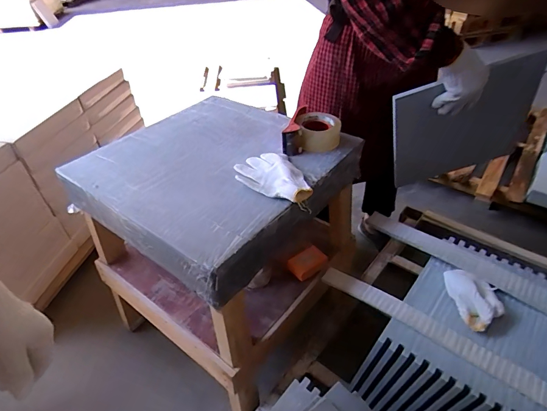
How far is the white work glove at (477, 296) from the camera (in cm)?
66.0
